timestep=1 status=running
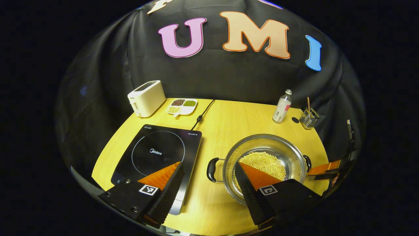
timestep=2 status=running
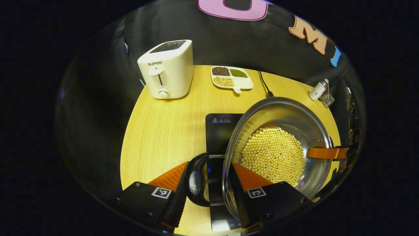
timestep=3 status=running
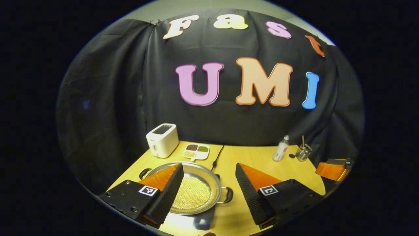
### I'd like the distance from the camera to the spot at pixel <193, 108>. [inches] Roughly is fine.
About 25in.

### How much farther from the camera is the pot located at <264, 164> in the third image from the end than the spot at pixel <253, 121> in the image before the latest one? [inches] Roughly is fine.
4in.

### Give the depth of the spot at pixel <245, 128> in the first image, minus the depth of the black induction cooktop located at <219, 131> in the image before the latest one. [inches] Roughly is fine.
8in.

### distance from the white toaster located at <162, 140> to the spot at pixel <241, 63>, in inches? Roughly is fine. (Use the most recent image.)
About 24in.

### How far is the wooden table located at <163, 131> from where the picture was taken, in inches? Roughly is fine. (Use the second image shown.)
About 9in.

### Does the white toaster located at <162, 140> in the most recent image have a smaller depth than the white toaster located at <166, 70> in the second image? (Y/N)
N.

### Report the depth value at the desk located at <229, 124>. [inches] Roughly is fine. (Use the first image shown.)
About 18in.

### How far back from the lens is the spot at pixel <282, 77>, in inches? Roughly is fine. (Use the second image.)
About 17in.

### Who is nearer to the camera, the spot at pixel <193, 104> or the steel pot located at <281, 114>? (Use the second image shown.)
The steel pot located at <281, 114>.

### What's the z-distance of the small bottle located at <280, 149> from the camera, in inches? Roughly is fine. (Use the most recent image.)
About 18in.

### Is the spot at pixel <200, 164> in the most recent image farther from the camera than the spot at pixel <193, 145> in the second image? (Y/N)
Y.

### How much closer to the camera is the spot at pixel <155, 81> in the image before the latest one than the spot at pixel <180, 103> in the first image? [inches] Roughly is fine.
13in.

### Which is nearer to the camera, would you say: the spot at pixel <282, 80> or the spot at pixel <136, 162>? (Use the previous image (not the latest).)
The spot at pixel <136, 162>.

